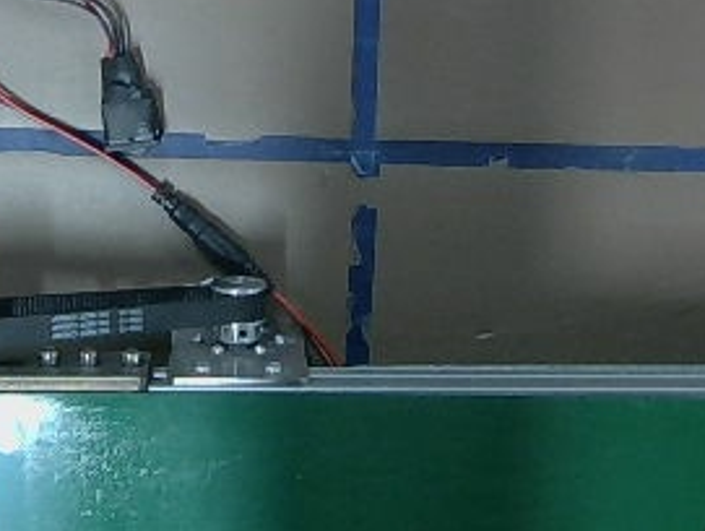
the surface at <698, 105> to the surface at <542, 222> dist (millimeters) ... 76
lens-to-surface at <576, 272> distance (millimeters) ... 500
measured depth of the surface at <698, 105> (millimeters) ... 487
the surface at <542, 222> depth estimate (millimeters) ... 494
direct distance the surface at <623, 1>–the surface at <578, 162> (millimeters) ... 65
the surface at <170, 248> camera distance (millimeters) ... 482
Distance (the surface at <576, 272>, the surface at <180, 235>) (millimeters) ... 160
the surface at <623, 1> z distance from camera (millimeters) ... 474
